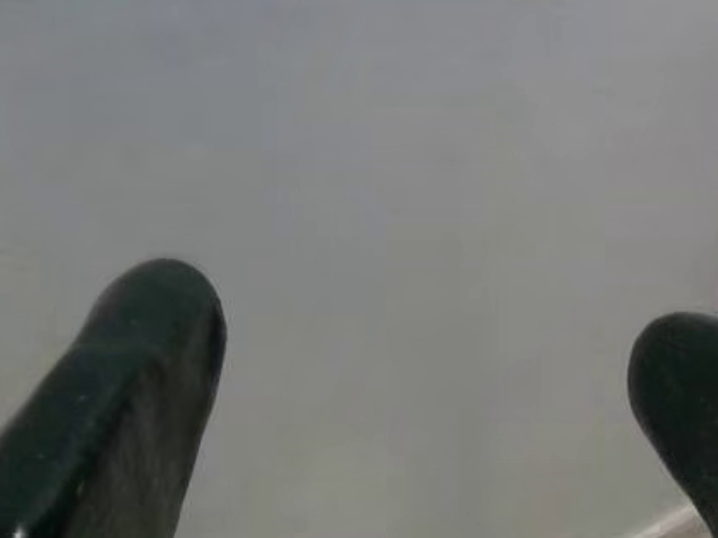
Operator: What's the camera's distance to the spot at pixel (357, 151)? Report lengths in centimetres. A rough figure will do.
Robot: 40
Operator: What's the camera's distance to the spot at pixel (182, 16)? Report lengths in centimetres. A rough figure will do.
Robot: 32
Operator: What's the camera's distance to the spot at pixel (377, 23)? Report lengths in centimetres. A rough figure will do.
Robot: 37
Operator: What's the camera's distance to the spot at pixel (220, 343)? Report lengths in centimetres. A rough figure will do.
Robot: 10
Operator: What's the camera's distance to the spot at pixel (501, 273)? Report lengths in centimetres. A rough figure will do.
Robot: 50
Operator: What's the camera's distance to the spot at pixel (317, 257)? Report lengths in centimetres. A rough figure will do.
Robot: 42
